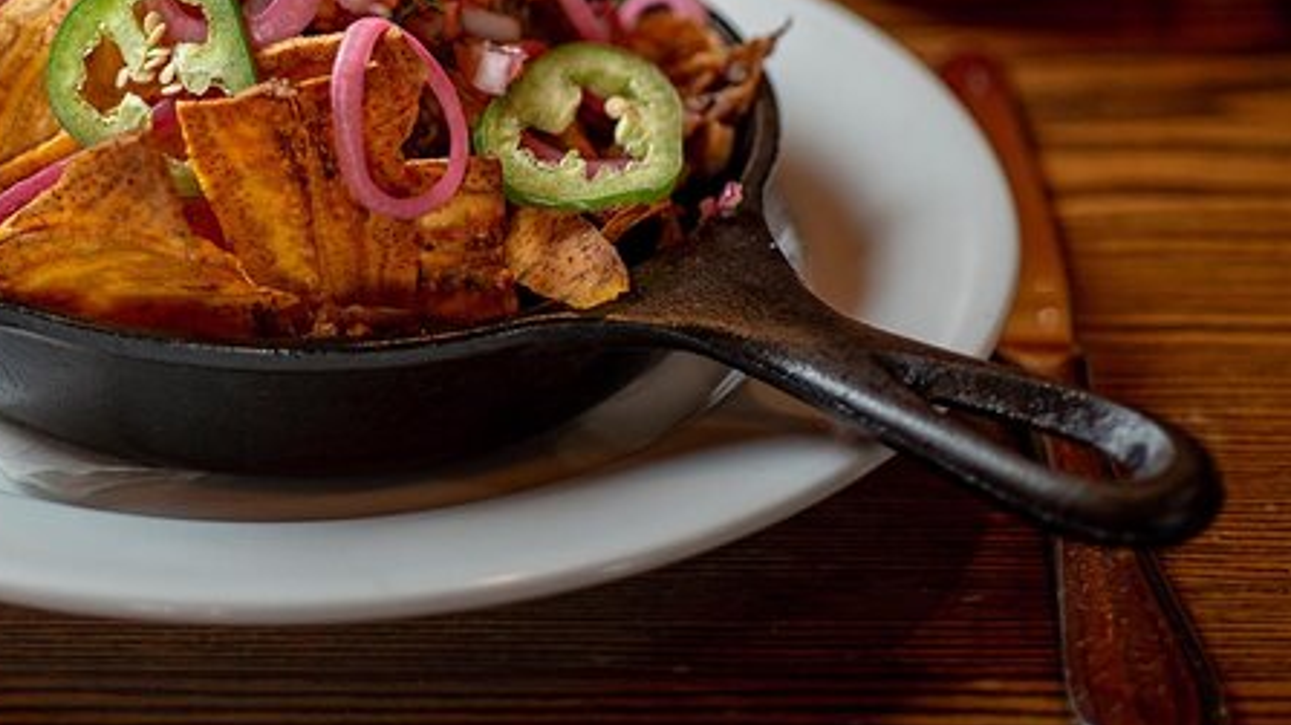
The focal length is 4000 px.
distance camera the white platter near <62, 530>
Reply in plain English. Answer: The depth is 68.0 centimeters.
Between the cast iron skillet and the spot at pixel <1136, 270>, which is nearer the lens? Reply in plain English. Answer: The cast iron skillet is nearer.
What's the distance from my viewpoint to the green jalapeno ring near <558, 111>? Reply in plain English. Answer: Around 73.5 centimeters.
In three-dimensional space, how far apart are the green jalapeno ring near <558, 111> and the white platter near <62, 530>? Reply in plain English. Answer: roughly 12.5 centimeters
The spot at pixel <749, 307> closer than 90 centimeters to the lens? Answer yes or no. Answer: yes
